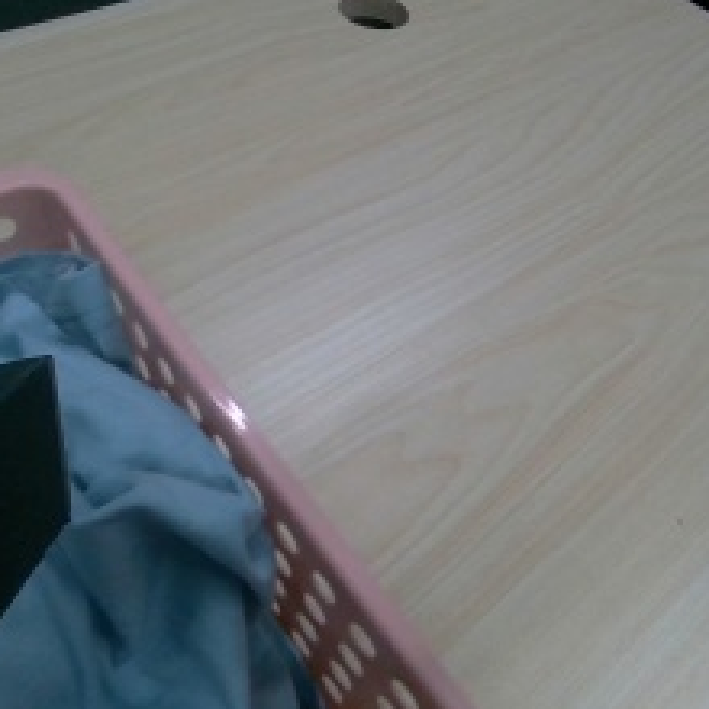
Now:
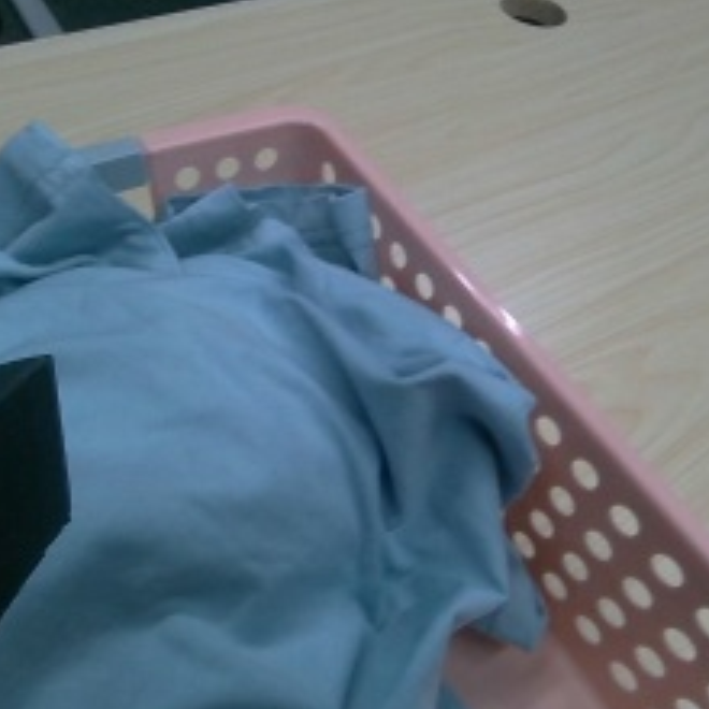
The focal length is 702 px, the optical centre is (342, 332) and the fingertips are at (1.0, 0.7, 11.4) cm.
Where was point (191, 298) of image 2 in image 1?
out of view
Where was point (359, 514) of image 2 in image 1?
[69, 660]
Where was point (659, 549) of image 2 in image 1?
[394, 674]
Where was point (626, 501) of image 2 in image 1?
[359, 621]
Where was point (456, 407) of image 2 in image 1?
[163, 534]
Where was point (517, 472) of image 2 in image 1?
[256, 587]
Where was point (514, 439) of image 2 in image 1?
[232, 562]
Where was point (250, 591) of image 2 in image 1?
out of view
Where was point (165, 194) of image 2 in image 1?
out of view
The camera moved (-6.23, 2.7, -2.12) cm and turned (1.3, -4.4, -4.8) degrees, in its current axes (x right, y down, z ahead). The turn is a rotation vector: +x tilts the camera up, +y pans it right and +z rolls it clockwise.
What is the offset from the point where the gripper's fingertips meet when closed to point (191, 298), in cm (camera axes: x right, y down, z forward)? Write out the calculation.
Match in image 1: out of view, so can't triangulate
Depth by eye ≈ 19.8 cm
Right of the camera = (x − centre x) × depth ÷ focal length = (191 − 342) × 19.8 ÷ 702 = -4.3 cm
Down from the camera = (y − centre y) × depth ÷ focal length = (298 − 332) × 19.8 ÷ 702 = -1.0 cm
Offset = (right, down, depth) − fingertips = (-4.3, -1.0, 19.8) − (1.0, 0.7, 11.4) = (-5.3, -1.7, 8.4) cm
Is that point where the fingertips would close? no
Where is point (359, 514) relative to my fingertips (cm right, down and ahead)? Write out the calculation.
Match in image 1: (69, 660)
Lens distortion: small
With the camera's turn undone = (69, 660) rotated by (-1.3, 4.4, 4.8) degrees = (101, 649)
Shift in x = 101 − 359 = -258 px
Pixels from centre = 101 − 342 = -241 px
Depth = (focal length × move right − pixels from centre × move ahead) ÷ shift = (702 × (-6.23) − (-241) × (-2.12)) ÷ (-258) = (-4373.46 − 510.92) ÷ (-258) = -4884.38 ÷ (-258) = 18.9 cm
Right of the camera = (x − centre x) × depth ÷ focal length = (359 − 342) × 18.9 ÷ 702 = 0.5 cm
Down from the camera = (y − centre y) × depth ÷ focal length = (514 − 332) × 18.9 ÷ 702 = 4.9 cm
Offset = (right, down, depth) − fingertips = (0.5, 4.9, 18.9) − (1.0, 0.7, 11.4) = (-0.5, 4.2, 7.5) cm
Is that point where the fingertips would close? no
